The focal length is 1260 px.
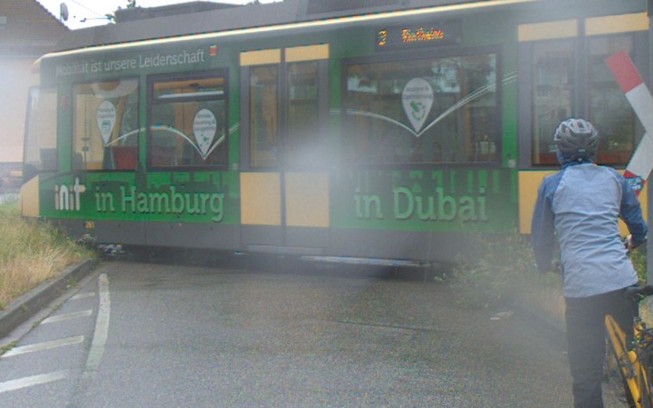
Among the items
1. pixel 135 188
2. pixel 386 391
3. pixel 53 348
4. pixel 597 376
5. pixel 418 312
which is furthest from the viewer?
pixel 135 188

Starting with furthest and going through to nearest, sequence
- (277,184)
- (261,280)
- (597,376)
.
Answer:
(277,184) > (261,280) > (597,376)

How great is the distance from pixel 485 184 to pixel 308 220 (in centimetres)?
271

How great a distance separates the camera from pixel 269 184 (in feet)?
52.1

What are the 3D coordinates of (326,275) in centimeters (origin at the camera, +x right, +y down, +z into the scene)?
(1, 81, 1520)

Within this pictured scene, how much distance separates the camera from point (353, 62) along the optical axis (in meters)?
14.7

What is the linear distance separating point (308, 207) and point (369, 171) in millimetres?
1078

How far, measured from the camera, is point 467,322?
1052 centimetres

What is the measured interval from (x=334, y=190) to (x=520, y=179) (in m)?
2.64

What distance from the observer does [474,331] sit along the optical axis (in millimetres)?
10711

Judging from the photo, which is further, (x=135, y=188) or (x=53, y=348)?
(x=135, y=188)

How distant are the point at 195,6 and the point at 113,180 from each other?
264 cm

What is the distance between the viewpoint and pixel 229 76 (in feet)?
53.5

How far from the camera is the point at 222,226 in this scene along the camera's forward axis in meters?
16.5

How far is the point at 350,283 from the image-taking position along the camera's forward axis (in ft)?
48.3

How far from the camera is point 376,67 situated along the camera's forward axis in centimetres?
1769

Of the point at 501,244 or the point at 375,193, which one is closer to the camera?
the point at 501,244

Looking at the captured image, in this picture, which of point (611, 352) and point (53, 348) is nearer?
point (611, 352)

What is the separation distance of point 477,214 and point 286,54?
3378 millimetres

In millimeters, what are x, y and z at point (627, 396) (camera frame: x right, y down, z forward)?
(1303, 796, 5538)

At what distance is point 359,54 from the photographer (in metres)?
14.8

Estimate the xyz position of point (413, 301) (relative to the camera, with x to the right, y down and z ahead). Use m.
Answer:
(0.85, 0.91, 12.59)

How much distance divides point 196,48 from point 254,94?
118 cm
